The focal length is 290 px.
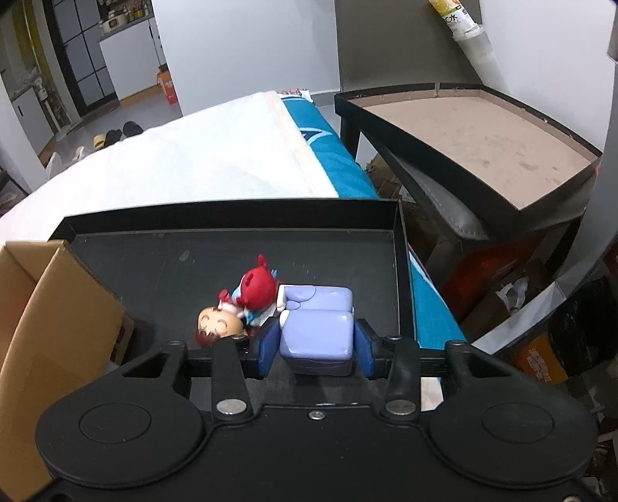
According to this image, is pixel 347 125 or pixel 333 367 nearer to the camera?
pixel 333 367

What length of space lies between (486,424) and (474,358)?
0.035 m

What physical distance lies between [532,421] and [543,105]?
70.7cm

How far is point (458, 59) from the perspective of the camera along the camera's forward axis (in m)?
0.505

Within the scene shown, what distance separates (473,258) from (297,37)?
1.331m

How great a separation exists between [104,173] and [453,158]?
549 millimetres

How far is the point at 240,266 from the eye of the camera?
9.29 inches

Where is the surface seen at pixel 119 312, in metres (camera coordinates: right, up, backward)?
(-0.145, -0.043, -0.171)

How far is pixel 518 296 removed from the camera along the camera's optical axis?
0.510 metres

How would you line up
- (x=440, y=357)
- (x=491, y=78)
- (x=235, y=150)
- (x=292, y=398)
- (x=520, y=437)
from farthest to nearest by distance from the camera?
1. (x=491, y=78)
2. (x=235, y=150)
3. (x=292, y=398)
4. (x=440, y=357)
5. (x=520, y=437)

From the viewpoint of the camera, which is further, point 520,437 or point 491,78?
point 491,78

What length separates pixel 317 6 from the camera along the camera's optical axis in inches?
39.43

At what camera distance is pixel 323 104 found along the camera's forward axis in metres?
1.456

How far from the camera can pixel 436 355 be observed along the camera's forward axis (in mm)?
86

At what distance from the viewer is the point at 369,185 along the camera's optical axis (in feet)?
1.005

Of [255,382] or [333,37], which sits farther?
[333,37]

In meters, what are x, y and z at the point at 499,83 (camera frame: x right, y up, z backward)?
(0.440, 0.411, -0.500)

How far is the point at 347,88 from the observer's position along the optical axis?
0.521 m

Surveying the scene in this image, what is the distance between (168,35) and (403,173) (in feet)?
4.367

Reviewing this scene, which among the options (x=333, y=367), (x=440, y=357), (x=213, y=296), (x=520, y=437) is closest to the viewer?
(x=520, y=437)

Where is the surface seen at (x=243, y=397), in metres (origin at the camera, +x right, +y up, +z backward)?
(-0.017, -0.034, -0.060)

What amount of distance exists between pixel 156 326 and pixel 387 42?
641 millimetres

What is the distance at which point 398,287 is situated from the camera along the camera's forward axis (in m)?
0.210
